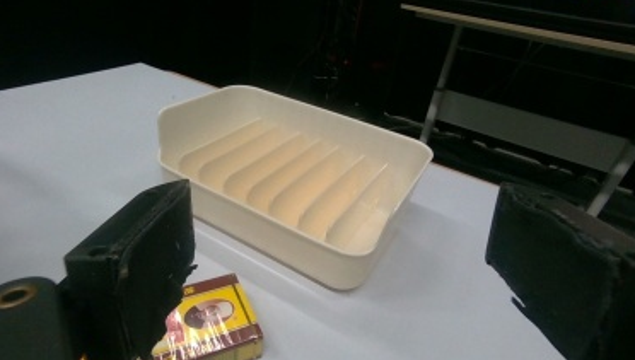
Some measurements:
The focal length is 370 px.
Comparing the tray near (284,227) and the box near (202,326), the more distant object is the tray.
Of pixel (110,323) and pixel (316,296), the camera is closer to pixel (110,323).
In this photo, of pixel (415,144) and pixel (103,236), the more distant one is pixel (415,144).
